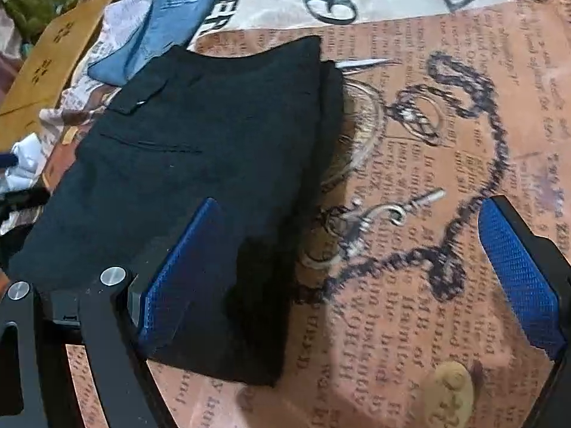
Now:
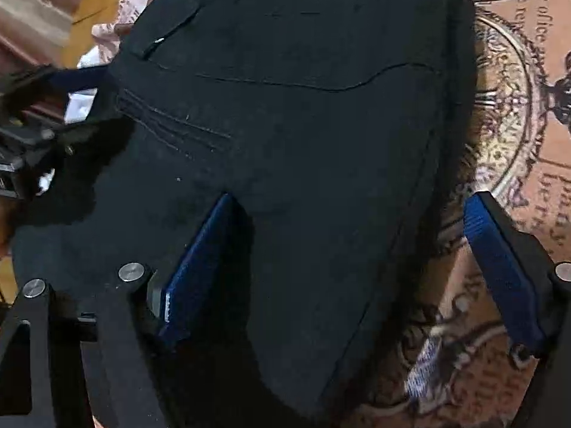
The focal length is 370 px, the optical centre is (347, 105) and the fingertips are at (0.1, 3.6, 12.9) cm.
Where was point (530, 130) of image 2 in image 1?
[378, 125]
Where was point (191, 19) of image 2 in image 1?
[160, 91]
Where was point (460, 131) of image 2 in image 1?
[340, 126]
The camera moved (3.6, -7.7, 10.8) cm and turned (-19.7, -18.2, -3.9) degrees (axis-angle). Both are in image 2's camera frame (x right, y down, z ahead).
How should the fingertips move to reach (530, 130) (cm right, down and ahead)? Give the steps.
Match in image 1: (378, 125)
Lens distortion: large, but it mostly cancels out here
With the camera's turn undone = (378, 125) rotated by (19.7, 18.2, 3.9) degrees = (512, -3)
Parallax in y = -3 - 130 = -133 px
Pixels from centre = -3 - 105 = -108 px
Depth = (focal length · move down - pixels from centre · move ahead) / parallax = (370 · (-7.7) - (-108) · 10.8) / (-133) = (-2849 - (-1166.4)) / (-133) = -1682.6 / (-133) = 12.7 cm
Right of the camera ≈ 7.0 cm
Down from the camera ≈ 0.9 cm
From the fingertips = (right, down, depth) - fingertips = (7.0, 0.9, 12.7) - (0.1, 3.6, 12.9) = (6.9, -2.7, -0.2) cm
Between the fingers? no
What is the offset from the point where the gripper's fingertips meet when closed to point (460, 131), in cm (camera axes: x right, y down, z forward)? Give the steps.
Match in image 1: (340, 126)
Lens distortion: small
With the camera's turn undone = (340, 126) rotated by (19.7, 18.2, 3.9) degrees = (468, -4)
Parallax in y = -4 - 131 = -135 px
Pixels from centre = -4 - 105 = -109 px
Depth = (focal length · move down - pixels from centre · move ahead) / parallax = (370 · (-7.7) - (-109) · 10.8) / (-135) = (-2849 - (-1177.2)) / (-135) = -1671.8 / (-135) = 12.4 cm
Right of the camera ≈ 4.0 cm
Down from the camera ≈ 0.9 cm
From the fingertips = (right, down, depth) - fingertips = (4.0, 0.9, 12.4) - (0.1, 3.6, 12.9) = (3.9, -2.7, -0.5) cm
Between the fingers? no
